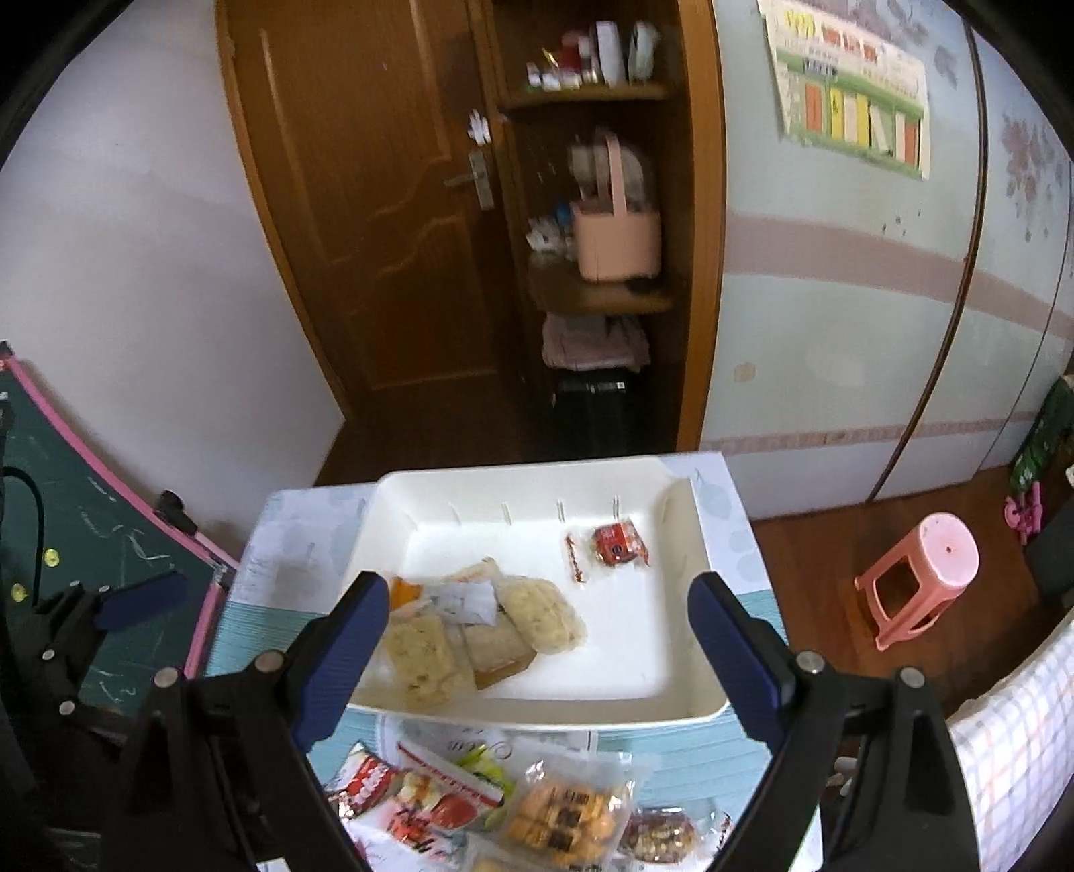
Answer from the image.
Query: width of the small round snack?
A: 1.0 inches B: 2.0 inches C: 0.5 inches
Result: B
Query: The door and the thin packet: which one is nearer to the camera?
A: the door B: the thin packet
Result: B
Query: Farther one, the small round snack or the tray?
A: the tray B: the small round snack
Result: B
